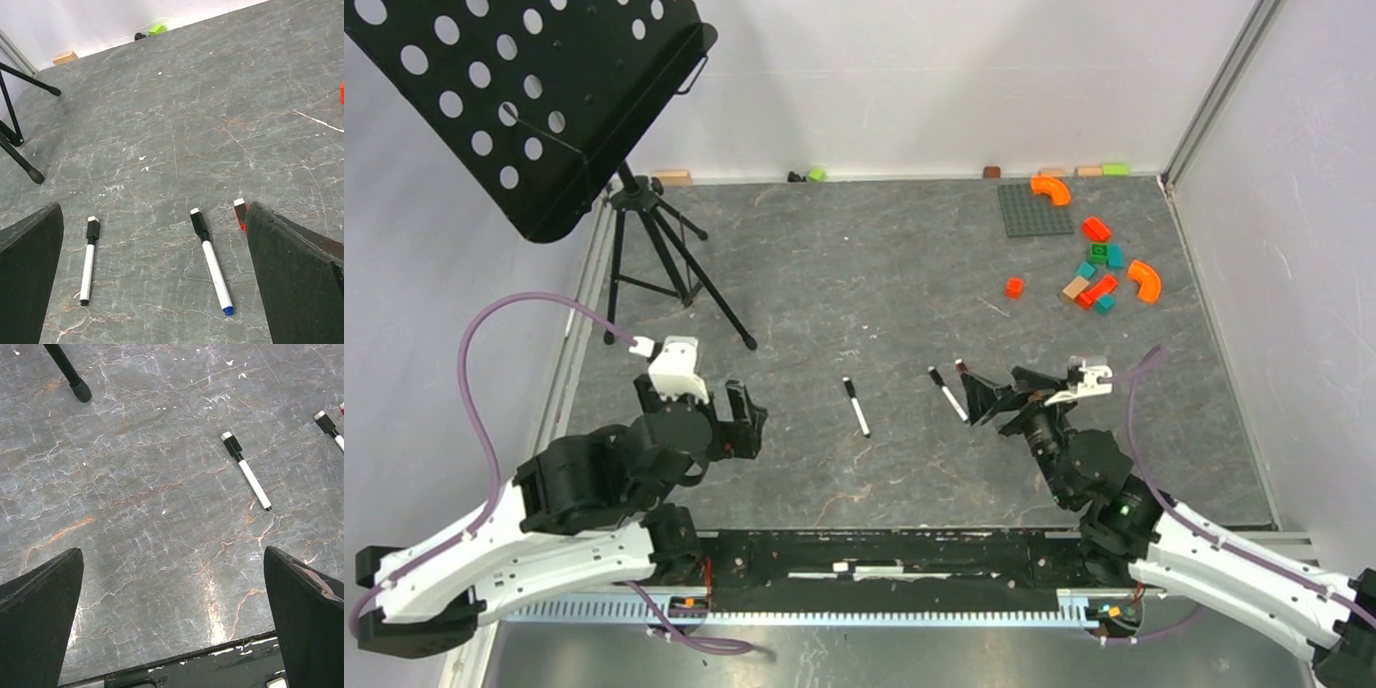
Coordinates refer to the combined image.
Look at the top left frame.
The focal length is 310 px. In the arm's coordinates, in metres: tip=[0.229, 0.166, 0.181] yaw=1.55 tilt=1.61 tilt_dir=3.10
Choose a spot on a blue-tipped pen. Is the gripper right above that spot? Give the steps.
Blue-tipped pen: at (210, 261)
Going straight down, the gripper lands at: (245, 310)
Gap right in the picture ≈ -0.023 m
Gap up in the picture ≈ 0.046 m
Picture right, in the arm's axes = (cos(yaw), sin(yaw)) = (cos(1.55), sin(1.55)) = (0.021, 1.000)
Picture up, in the arm's axes = (-sin(yaw), cos(yaw)) = (-1.000, 0.021)
Move = gap right × picture right + gap up × picture up = -0.023 × (0.021, 1.000) + 0.046 × (-1.000, 0.021) = (-0.046, -0.022) m
Target = tip + move = (0.229, 0.166) + (-0.046, -0.022) = (0.183, 0.144) m
Distance to move = √((-0.046)² + (-0.022)²) = 0.051 m
Lined up (within 0.02 m)? 0.051 ≥ 0.02, so no
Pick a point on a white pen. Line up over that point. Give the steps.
White pen: at (88, 264)
Going straight down, the gripper lands at: (245, 310)
Gap right in the picture ≈ -0.172 m
Gap up in the picture ≈ 0.074 m
Picture right, in the arm's axes = (cos(yaw), sin(yaw)) = (cos(1.55), sin(1.55)) = (0.021, 1.000)
Picture up, in the arm's axes = (-sin(yaw), cos(yaw)) = (-1.000, 0.021)
Move = gap right × picture right + gap up × picture up = -0.172 × (0.021, 1.000) + 0.074 × (-1.000, 0.021) = (-0.078, -0.170) m
Target = tip + move = (0.229, 0.166) + (-0.078, -0.170) = (0.151, -0.004) m
Distance to move = √((-0.078)² + (-0.170)²) = 0.187 m
Lined up already (within 0.02 m)? 0.187 ≥ 0.02, so no
